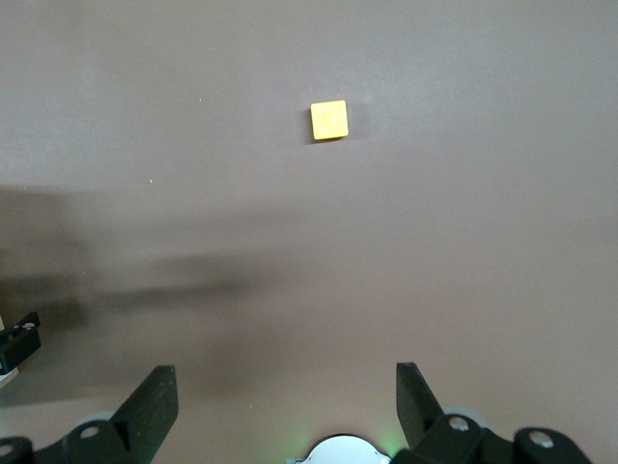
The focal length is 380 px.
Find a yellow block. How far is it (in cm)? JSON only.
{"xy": [328, 121], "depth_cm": 53.5}
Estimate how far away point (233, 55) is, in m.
0.56
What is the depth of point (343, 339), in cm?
65.2
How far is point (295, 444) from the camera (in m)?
0.70
